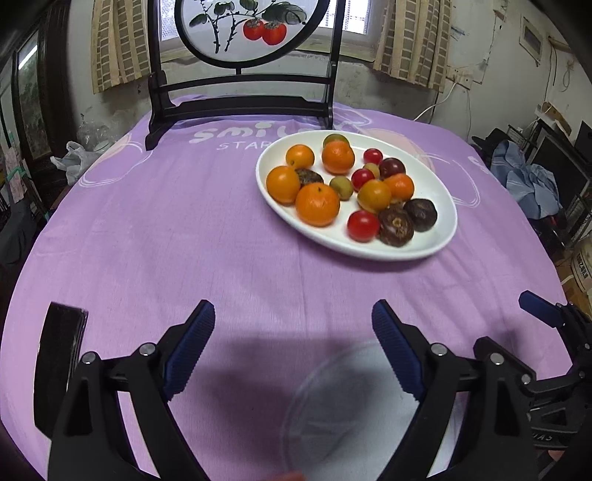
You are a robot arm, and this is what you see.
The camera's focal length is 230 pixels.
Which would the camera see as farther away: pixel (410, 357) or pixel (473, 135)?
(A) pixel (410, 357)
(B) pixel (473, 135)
(B)
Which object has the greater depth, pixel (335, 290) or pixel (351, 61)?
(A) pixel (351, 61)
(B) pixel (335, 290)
(A)
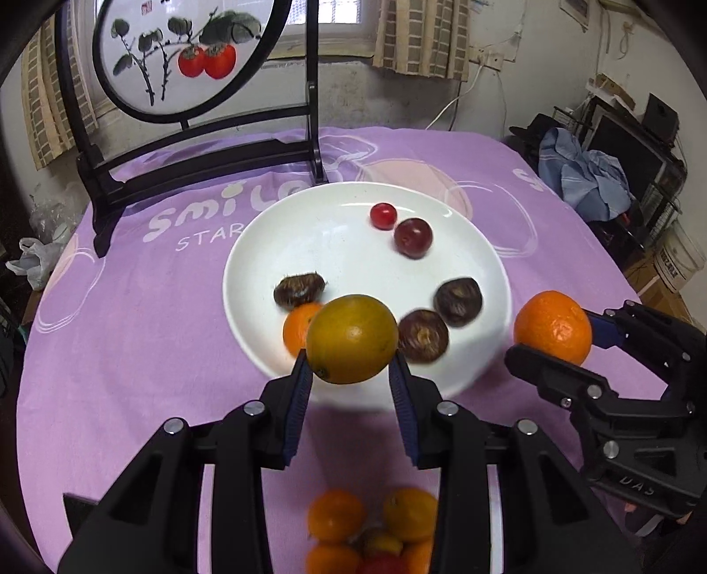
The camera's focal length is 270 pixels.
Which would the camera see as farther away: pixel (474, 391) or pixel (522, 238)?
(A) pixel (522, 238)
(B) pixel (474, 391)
(A)
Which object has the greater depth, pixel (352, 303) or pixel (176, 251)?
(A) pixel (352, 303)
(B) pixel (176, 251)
(B)
